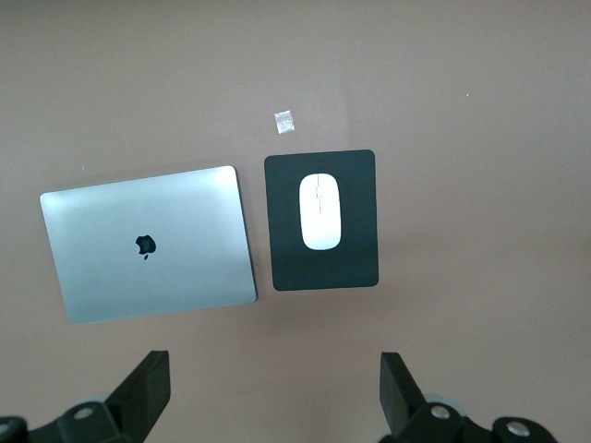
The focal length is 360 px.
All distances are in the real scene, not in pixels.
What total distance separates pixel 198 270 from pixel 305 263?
163mm

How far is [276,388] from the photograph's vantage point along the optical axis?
0.579m

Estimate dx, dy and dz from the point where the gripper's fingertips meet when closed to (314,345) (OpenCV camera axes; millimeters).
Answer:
(36, 128, 402)

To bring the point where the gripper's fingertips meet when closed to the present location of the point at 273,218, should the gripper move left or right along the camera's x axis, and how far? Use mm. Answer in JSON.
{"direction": "left", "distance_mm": 27}

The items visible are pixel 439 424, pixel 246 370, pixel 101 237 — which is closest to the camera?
pixel 439 424

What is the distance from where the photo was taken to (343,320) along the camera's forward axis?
55.9cm

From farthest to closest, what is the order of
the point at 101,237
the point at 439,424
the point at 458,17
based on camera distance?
the point at 101,237 → the point at 458,17 → the point at 439,424

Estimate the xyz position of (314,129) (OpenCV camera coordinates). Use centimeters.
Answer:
(2.3, -13.9, 52.0)

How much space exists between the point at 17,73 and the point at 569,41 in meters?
0.791

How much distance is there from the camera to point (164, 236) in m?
0.535

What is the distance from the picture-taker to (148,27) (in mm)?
508

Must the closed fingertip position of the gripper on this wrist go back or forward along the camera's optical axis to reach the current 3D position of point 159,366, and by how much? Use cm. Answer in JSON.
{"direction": "back", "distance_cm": 2.4}

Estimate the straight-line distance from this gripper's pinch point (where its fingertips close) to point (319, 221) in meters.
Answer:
0.381

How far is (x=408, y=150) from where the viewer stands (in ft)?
1.709

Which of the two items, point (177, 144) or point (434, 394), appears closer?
point (177, 144)

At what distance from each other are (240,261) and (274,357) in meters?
0.168

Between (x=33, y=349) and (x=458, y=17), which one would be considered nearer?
(x=458, y=17)

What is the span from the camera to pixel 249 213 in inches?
21.25

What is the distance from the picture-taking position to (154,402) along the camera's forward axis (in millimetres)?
136

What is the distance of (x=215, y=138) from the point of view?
1.728 feet

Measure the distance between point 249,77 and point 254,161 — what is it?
0.120 m

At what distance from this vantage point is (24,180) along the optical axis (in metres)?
0.544

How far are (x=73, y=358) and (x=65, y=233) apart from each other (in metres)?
0.210

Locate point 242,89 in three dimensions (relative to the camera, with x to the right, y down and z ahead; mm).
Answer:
(-81, -196, 516)

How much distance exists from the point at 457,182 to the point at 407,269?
0.149 m

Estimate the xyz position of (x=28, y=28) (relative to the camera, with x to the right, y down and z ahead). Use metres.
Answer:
(-0.390, -0.285, 0.514)

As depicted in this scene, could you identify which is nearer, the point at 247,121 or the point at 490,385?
the point at 247,121
